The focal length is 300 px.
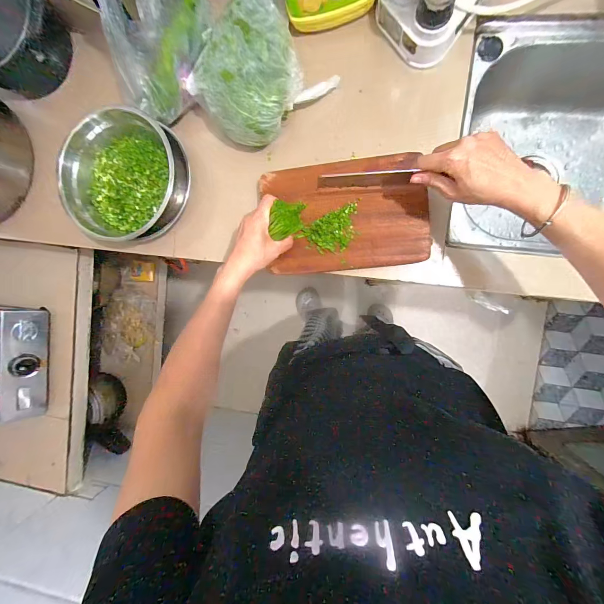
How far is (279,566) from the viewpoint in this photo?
0.252 meters

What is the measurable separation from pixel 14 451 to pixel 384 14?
1.412 m

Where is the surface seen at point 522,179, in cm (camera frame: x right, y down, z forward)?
(24.3, -13.5, 32.8)

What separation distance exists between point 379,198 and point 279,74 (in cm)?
24.7

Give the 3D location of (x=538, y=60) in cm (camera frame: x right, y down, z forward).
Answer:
(47.3, -48.5, 59.7)

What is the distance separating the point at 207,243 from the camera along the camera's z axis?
0.753m

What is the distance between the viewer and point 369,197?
49.7cm

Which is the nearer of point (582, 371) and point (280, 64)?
point (280, 64)

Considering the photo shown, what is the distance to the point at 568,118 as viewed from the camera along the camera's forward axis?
0.637 meters

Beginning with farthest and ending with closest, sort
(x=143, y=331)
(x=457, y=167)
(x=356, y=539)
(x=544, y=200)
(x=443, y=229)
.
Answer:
(x=143, y=331), (x=443, y=229), (x=457, y=167), (x=544, y=200), (x=356, y=539)

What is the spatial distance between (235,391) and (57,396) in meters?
0.753

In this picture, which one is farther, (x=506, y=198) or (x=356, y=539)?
(x=506, y=198)

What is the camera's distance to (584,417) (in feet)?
3.978

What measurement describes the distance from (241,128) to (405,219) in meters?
0.309

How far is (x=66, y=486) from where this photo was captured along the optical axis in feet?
2.851

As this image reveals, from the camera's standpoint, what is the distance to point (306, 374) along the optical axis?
446 mm

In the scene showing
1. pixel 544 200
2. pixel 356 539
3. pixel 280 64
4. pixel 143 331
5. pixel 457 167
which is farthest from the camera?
pixel 143 331

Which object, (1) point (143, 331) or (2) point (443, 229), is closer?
(2) point (443, 229)

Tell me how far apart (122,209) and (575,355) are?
5.425 ft

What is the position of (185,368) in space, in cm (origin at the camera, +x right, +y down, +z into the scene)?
(-14.7, 8.4, 37.3)

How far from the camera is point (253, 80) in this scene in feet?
1.478

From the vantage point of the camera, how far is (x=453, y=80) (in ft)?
2.029

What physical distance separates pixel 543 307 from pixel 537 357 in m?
0.214
